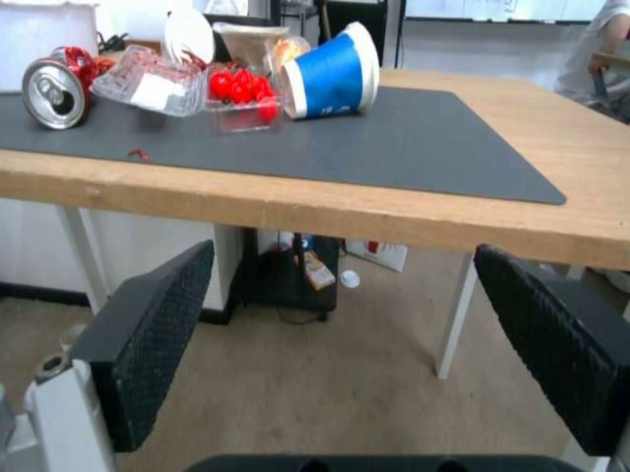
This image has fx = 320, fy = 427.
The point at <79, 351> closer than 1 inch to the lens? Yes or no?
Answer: No.
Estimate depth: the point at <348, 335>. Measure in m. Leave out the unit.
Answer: 1.206
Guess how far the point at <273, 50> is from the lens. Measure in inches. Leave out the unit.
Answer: 22.1
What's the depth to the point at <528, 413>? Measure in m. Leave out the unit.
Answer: 1.001
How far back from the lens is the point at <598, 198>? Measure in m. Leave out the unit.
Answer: 0.275
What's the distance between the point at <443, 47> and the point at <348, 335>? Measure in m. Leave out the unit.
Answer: 2.258
